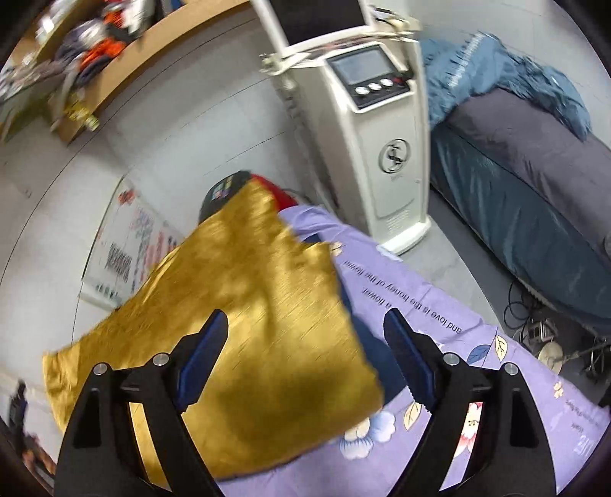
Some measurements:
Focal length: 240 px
Question: In this image, which is closer: the lilac floral sheet located at [451, 317] or the point at [388, 109]?
Answer: the lilac floral sheet located at [451, 317]

Question: What's the distance from my viewpoint to the gold garment located at [244, 317], in centimetres?
Answer: 19.2 cm

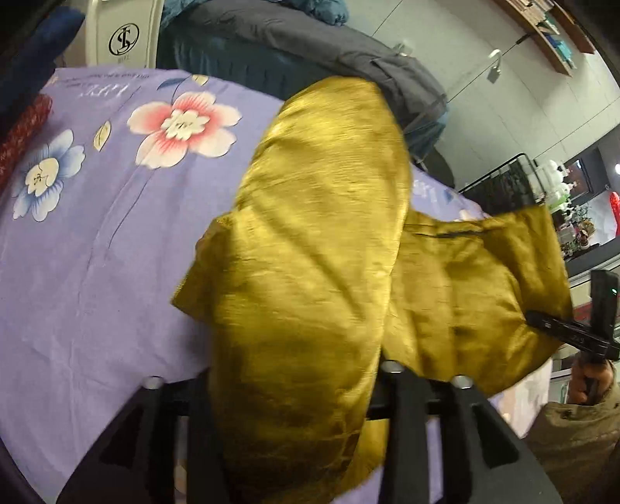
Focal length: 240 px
Question: In this image, which is closer: the point at [453, 88] or the point at [139, 240]?
Answer: the point at [139, 240]

Question: What's the distance from my viewpoint to the point at [457, 137], in centimetres?
Answer: 111.9 cm

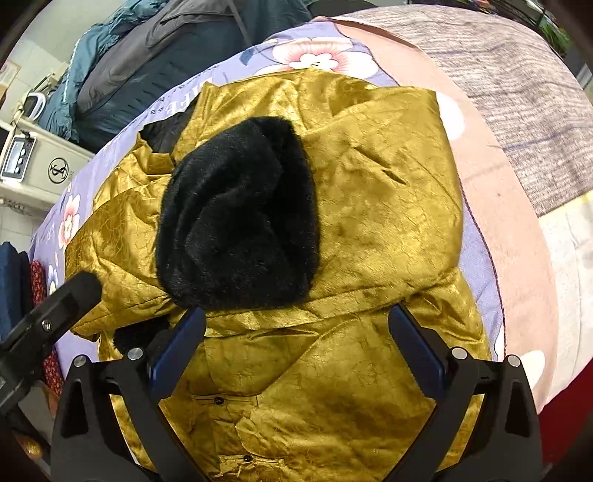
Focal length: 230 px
Question: In this image, which is closer: the jacket located at [371, 208] or the lavender cloth located at [326, 56]?
Answer: the jacket

Question: What's the distance from my viewpoint to the point at [375, 142], in centimetres?
Answer: 16.7 cm

